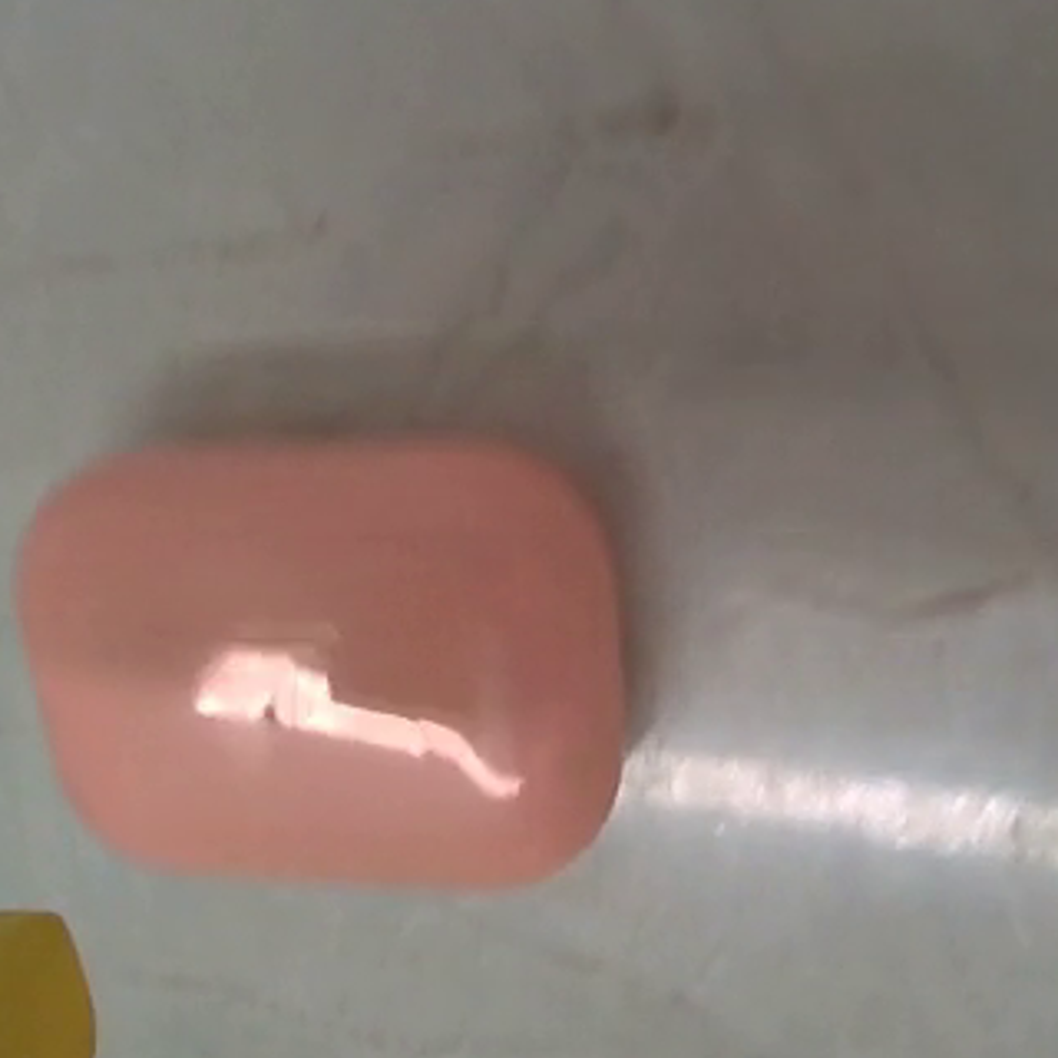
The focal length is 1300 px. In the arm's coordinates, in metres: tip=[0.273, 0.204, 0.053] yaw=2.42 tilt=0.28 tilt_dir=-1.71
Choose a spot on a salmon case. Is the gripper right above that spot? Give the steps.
Salmon case: pixel (322, 659)
Spot straight below the gripper: (791, 732)
Offset right in the image ≈ -0.041 m
Offset up in the image ≈ 0.013 m
Image right, in the arm's axes = (cos(yaw), sin(yaw)) = (cos(2.42), sin(2.42)) = (-0.751, 0.661)
Image up, in the arm's axes = (-sin(yaw), cos(yaw)) = (-0.661, -0.751)
Move = offset right · image right + offset up · image up = -0.041 · (-0.751, 0.661) + 0.013 · (-0.661, -0.751) = (0.022, -0.037) m
Target = tip + move = (0.273, 0.204) + (0.022, -0.037) = (0.295, 0.167) m
Distance to move = √(0.022² + (-0.037)²) = 0.043 m
Lined up (within 0.02 m)? 0.043 ≥ 0.02, so no
